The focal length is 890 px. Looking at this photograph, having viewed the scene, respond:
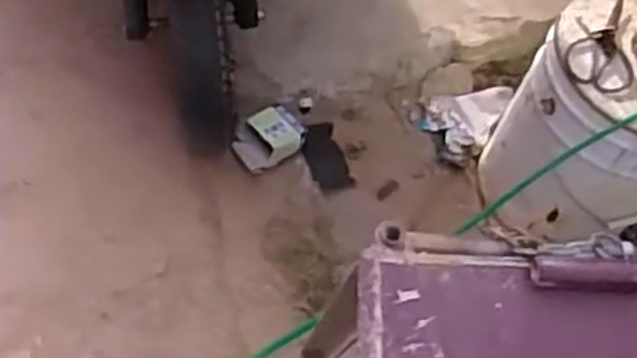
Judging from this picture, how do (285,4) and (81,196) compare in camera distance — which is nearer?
(81,196)

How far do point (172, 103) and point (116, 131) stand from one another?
4.58 inches

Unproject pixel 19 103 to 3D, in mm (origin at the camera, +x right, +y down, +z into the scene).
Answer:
(-551, -138, 1613)

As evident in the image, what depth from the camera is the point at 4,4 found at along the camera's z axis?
5.676ft

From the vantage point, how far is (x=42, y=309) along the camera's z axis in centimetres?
141.2

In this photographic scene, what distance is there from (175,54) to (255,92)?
166 millimetres

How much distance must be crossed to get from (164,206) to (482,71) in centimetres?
67.4

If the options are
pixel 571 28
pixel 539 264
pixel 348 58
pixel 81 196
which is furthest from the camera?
pixel 348 58

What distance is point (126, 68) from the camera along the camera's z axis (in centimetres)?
167.2

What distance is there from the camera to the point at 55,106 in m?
1.625

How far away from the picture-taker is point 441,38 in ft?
5.612

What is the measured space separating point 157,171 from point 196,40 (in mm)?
252

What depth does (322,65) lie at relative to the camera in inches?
66.52

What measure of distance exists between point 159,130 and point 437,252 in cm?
110.5

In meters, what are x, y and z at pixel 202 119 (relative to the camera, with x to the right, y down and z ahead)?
(-0.211, -0.109, 1.610)

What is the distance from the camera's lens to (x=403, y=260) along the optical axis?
58.4cm

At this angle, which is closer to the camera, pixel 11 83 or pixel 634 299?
pixel 634 299

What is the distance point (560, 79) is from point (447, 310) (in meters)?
0.853

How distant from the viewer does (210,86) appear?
160.4 centimetres

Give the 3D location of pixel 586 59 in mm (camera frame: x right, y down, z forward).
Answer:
(397, -177, 1340)

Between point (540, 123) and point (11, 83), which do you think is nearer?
point (540, 123)

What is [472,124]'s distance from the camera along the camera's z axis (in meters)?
1.694

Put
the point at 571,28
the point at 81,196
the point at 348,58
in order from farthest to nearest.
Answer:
1. the point at 348,58
2. the point at 81,196
3. the point at 571,28
